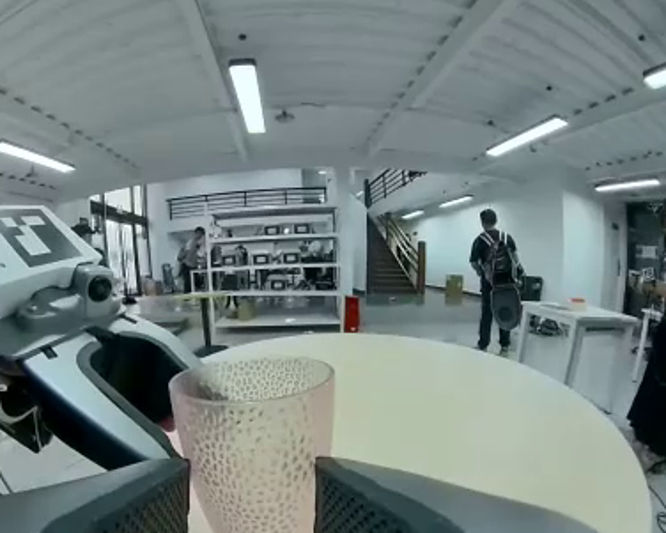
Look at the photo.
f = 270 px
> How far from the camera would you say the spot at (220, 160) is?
4163 millimetres or so.
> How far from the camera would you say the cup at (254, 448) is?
86 millimetres or so.
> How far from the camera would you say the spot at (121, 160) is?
3375 millimetres or so.
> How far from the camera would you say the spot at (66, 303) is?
106 millimetres or so.
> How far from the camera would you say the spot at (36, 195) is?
2977 millimetres or so.
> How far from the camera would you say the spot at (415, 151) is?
4595 millimetres or so.
